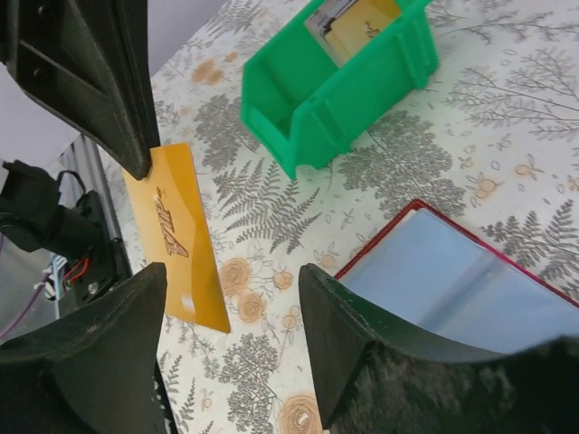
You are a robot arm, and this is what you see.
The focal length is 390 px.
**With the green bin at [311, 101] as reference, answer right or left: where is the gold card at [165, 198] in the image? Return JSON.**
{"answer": "left"}

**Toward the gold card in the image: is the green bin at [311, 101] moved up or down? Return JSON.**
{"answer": "down"}

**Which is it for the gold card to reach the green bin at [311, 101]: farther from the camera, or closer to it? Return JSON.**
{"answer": "farther"}

